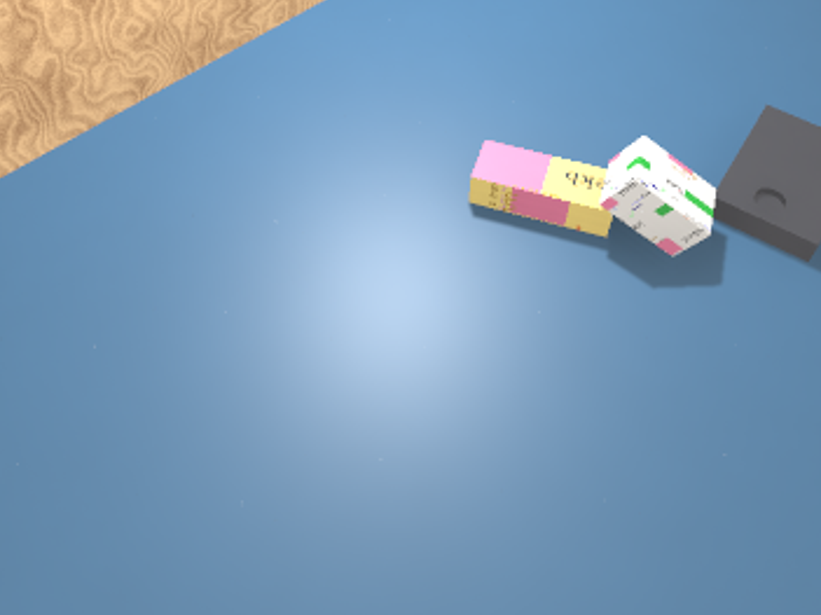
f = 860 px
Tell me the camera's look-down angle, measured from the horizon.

56 deg

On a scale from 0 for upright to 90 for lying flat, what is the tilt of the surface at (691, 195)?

60 deg

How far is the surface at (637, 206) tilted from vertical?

0 deg

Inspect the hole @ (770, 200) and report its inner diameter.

25 mm

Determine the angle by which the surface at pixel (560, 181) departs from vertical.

90 deg

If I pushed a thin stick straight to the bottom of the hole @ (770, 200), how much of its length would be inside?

6 mm

